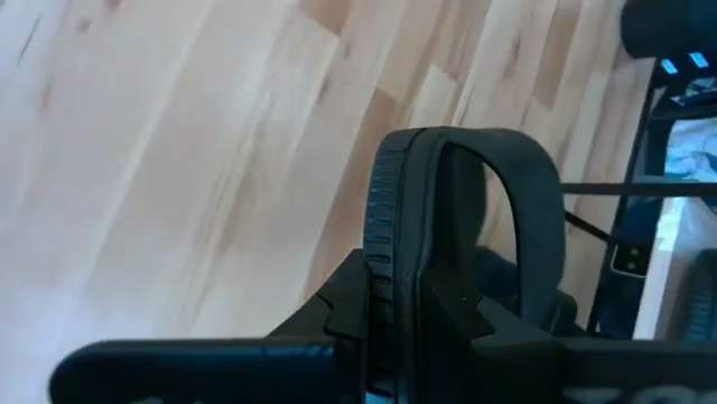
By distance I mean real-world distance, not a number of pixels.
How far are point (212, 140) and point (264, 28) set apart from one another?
9.1 centimetres

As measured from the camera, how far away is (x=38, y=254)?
205 mm

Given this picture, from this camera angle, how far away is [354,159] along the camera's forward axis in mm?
302

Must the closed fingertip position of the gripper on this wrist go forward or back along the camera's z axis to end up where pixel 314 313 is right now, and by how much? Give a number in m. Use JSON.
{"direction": "back", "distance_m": 0.043}

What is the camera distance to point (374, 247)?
0.315 ft

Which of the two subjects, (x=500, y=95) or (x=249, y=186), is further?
(x=500, y=95)

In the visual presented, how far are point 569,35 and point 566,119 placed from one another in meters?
0.101

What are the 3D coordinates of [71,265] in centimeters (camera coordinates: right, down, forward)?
(-17.2, 3.6, 21.3)

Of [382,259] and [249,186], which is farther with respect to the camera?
[249,186]

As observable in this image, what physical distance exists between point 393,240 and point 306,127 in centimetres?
20.5

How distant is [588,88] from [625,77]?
0.092 meters

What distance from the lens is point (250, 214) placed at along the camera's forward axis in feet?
0.863

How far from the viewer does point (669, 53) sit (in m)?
0.469

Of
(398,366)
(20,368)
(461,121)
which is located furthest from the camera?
(461,121)

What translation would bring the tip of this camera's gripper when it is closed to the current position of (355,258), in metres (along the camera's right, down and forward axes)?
(-0.012, -0.005, -0.012)

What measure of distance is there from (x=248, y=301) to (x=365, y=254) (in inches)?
7.76

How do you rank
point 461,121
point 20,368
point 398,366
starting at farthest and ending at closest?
point 461,121
point 20,368
point 398,366

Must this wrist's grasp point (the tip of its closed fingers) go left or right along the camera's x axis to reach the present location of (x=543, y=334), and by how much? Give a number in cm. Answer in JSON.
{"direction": "right", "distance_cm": 2.0}

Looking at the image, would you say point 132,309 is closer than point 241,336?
Yes

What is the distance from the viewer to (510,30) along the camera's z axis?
1.262ft

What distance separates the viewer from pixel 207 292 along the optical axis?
251 mm

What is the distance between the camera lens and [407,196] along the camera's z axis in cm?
9.9

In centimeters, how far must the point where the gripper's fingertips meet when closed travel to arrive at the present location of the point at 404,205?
2.2

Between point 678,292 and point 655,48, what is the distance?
375mm

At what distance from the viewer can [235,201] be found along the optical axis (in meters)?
0.257

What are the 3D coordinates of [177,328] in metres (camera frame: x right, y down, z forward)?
(-0.124, 0.083, 0.243)

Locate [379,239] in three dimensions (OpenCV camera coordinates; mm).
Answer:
(5, 9, 96)
